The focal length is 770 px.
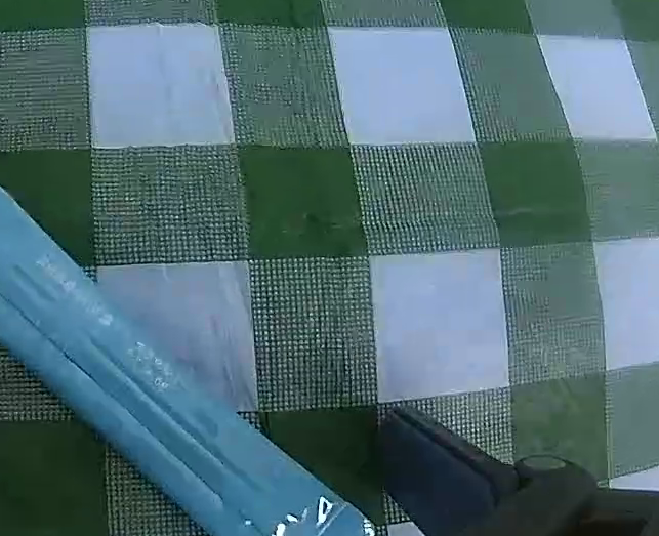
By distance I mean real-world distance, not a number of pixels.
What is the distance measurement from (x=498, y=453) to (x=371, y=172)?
7.1cm

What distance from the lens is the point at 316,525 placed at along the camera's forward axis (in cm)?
15.0

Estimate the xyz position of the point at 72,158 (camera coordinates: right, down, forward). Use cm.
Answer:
(-5.6, -2.4, 15.8)

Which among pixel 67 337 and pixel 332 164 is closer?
pixel 67 337

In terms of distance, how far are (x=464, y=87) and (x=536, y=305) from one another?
57 mm

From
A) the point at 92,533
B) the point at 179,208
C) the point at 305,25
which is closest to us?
the point at 92,533

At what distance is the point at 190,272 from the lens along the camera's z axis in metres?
0.159

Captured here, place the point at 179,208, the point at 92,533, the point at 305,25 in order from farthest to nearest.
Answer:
the point at 305,25, the point at 179,208, the point at 92,533

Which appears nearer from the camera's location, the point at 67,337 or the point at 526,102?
the point at 67,337

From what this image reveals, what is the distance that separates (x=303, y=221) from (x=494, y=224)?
48 mm

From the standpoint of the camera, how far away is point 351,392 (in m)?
0.162

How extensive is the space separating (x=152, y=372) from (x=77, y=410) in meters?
0.017

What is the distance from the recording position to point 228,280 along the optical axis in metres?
0.161

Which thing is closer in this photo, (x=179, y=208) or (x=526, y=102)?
(x=179, y=208)

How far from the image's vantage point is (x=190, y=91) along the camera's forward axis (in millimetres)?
170

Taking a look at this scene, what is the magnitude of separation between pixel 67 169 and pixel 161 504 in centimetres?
7.4

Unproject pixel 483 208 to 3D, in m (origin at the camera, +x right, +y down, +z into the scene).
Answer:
(0.038, -0.014, 0.183)

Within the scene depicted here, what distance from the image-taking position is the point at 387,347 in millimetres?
167

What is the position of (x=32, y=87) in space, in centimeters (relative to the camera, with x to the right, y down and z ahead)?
(-6.6, -4.1, 16.0)

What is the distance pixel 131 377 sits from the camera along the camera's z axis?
14.8 centimetres

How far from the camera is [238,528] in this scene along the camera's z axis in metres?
0.146

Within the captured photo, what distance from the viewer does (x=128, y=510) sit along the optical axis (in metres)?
0.143

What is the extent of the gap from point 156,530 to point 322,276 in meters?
0.064
